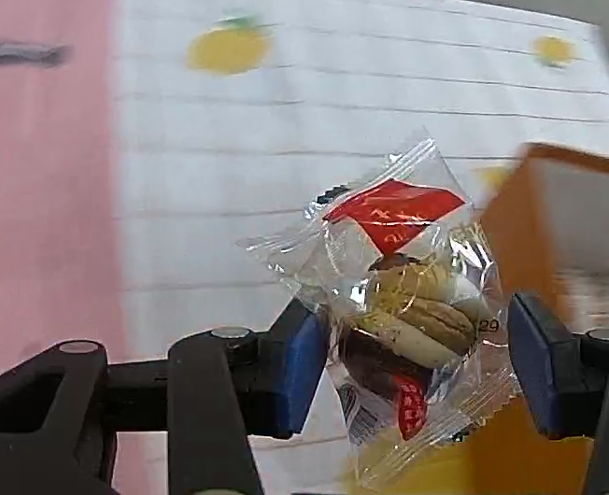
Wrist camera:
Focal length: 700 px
The orange box at (520, 213) or the cookie packet at (412, 311): which one is nearer the camera?
cookie packet
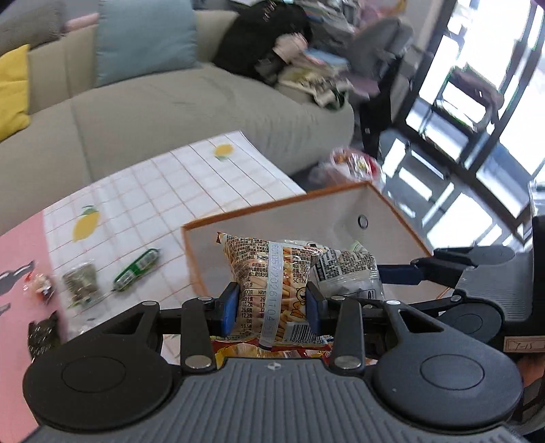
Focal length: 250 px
The checked tablecloth at (204, 191) or the spot at pixel (354, 143): which one is nearer the camera?
checked tablecloth at (204, 191)
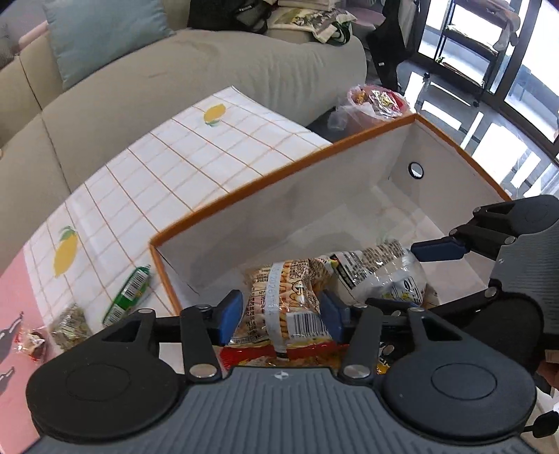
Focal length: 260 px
The orange biscuit-stick packet at (283, 300) or the orange-rimmed white box at (244, 195): which one is nearer the camera?
orange biscuit-stick packet
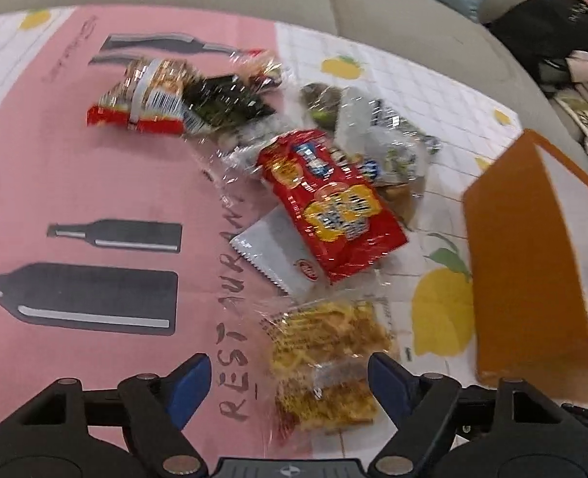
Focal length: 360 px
The red crisp bag at (330, 202) or the spot at pixel (18, 401): which one is nearer the camera?
spot at pixel (18, 401)
